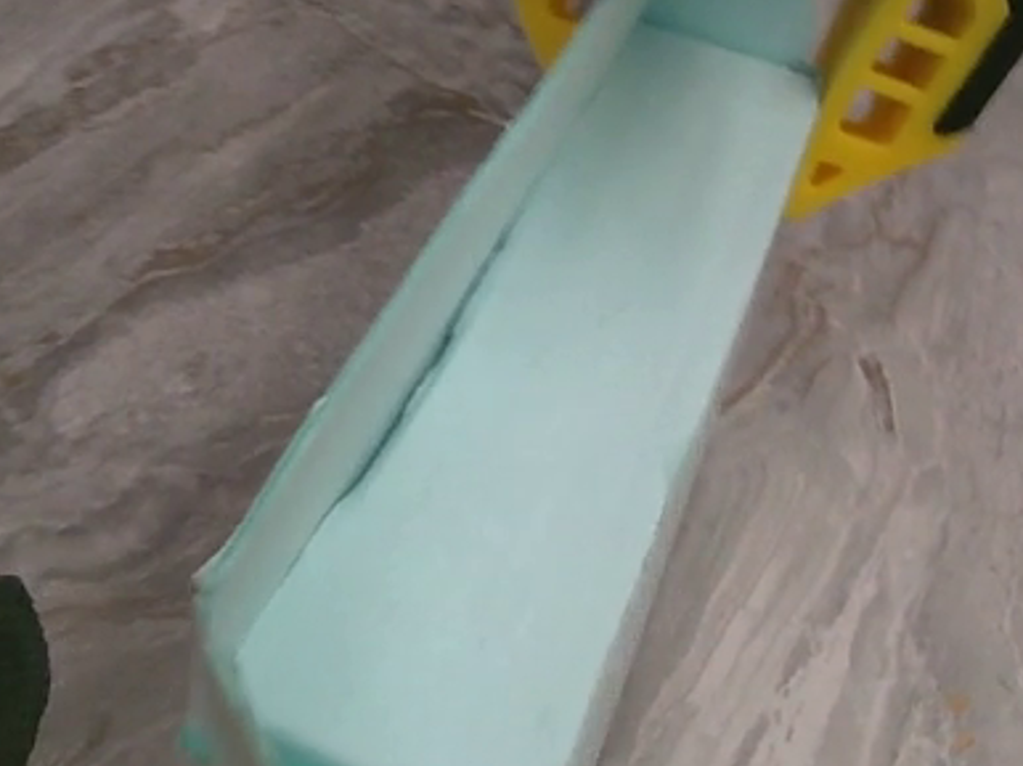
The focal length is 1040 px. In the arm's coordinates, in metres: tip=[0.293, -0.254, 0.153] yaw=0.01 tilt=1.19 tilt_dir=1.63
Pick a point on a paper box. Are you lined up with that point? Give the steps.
Paper box: pixel (422, 605)
Going straight down, the gripper lands at: (561, 735)
Offset right in the image ≈ -0.016 m
Offset up in the image ≈ 0.014 m
Image right, in the arm's axes = (cos(yaw), sin(yaw)) = (cos(0.01), sin(0.01)) = (1.000, 0.010)
Image up, in the arm's axes = (-sin(yaw), cos(yaw)) = (-0.010, 1.000)
Move = offset right × image right + offset up × image up = -0.016 × (1.000, 0.010) + 0.014 × (-0.010, 1.000) = (-0.016, 0.014) m
New position = tip + move = (0.293, -0.254) + (-0.016, 0.014) = (0.277, -0.240) m
Length of the move = √((-0.016)² + 0.014²) = 0.021 m
Lined up (within 0.02 m)? 0.021 ≥ 0.02, so no
